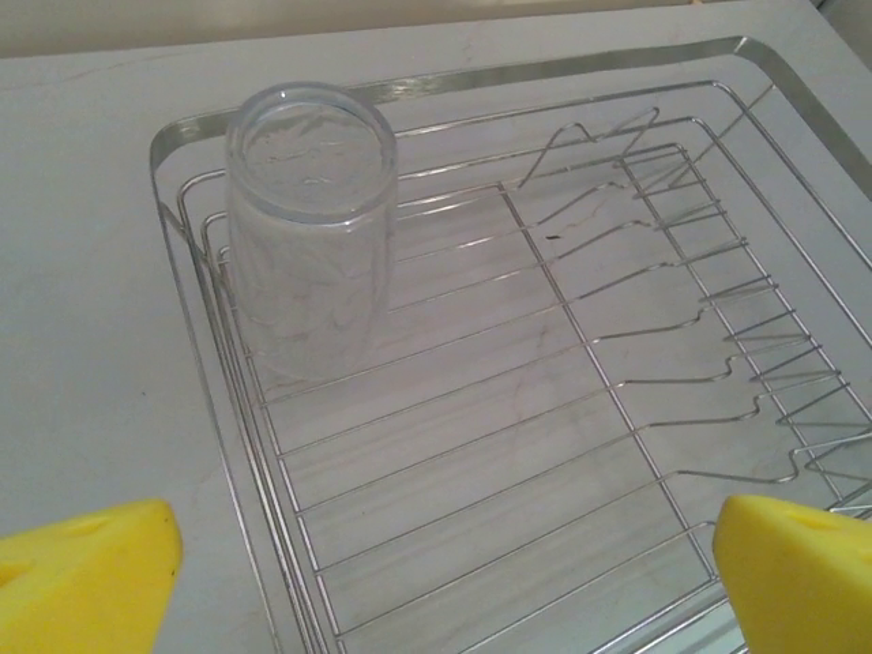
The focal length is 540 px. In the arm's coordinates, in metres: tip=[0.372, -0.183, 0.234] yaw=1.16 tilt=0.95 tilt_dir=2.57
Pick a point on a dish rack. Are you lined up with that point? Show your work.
Dish rack: pixel (597, 364)
Where the gripper would land, going straight down: (360, 579)
Offset right in the image ≈ 0.150 m
Offset up in the image ≈ 0.131 m
Image right, in the arm's axes = (cos(yaw), sin(yaw)) = (cos(1.16), sin(1.16)) = (0.399, 0.917)
Image up, in the arm's axes = (-sin(yaw), cos(yaw)) = (-0.917, 0.399)
Move = offset right × image right + offset up × image up = 0.150 × (0.399, 0.917) + 0.131 × (-0.917, 0.399) = (-0.060, 0.190) m
Target = tip + move = (0.372, -0.183) + (-0.060, 0.190) = (0.312, 0.007) m
Length of the move = √((-0.060)² + 0.190²) = 0.199 m
Lined up (within 0.02 m)? 0.199 ≥ 0.02, so no
